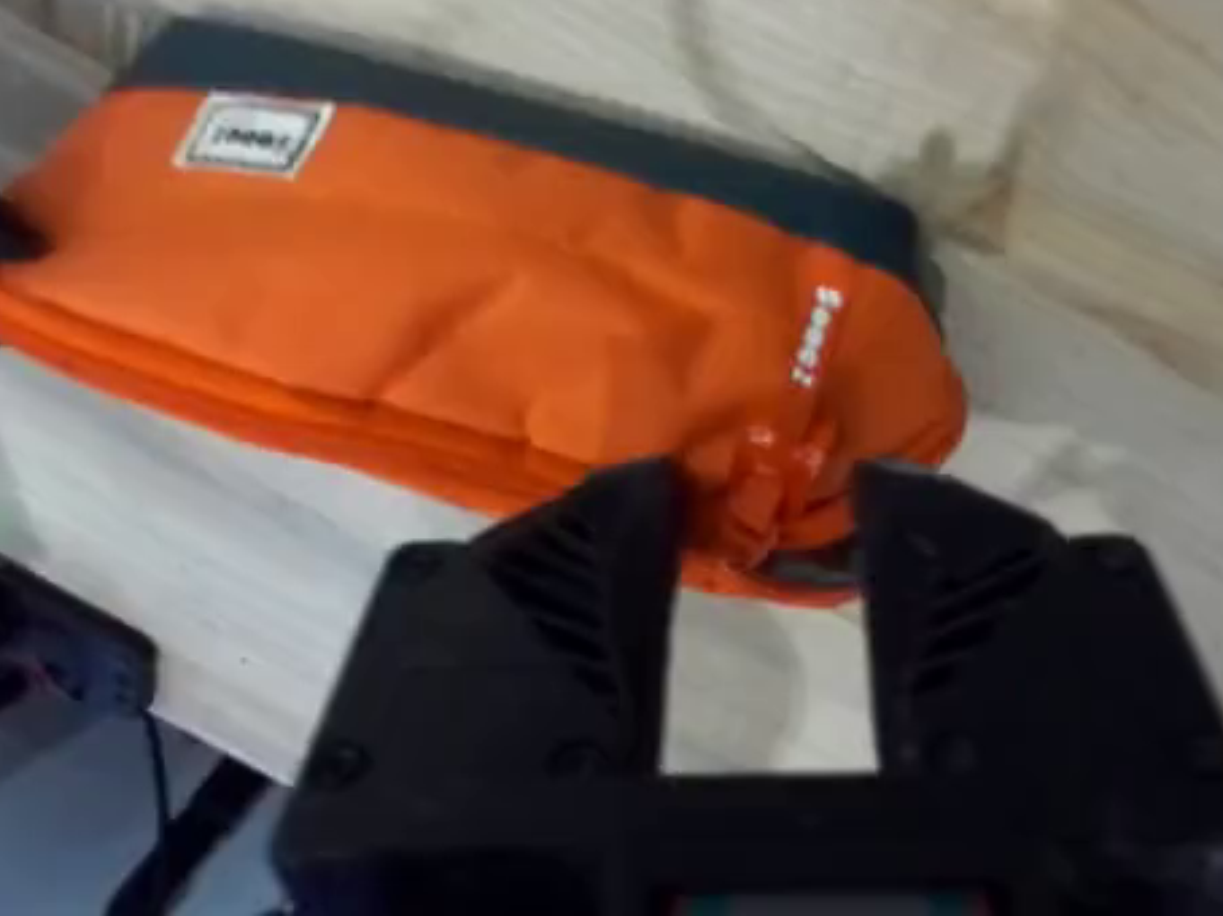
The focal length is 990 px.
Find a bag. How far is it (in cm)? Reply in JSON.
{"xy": [461, 286], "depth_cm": 20.3}
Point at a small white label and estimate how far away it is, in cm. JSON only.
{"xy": [251, 136], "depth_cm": 22.6}
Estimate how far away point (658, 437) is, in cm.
20.2
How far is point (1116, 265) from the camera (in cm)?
23.3
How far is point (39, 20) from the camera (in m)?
0.28
